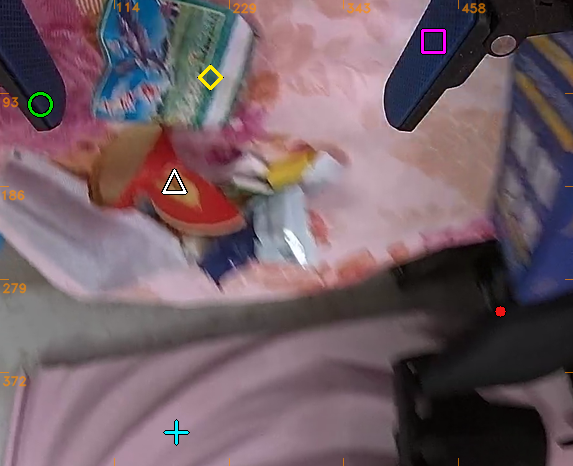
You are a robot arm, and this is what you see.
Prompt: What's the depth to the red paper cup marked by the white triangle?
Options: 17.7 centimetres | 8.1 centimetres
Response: 17.7 centimetres

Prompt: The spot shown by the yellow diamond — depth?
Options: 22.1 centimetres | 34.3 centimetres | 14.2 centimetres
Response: 14.2 centimetres

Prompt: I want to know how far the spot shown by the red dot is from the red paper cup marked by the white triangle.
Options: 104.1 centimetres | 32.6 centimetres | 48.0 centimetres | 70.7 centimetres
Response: 48.0 centimetres

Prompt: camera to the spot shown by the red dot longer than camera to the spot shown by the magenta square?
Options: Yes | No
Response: Yes

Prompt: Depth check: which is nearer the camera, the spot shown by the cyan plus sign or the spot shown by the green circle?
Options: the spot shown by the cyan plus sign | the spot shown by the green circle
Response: the spot shown by the green circle

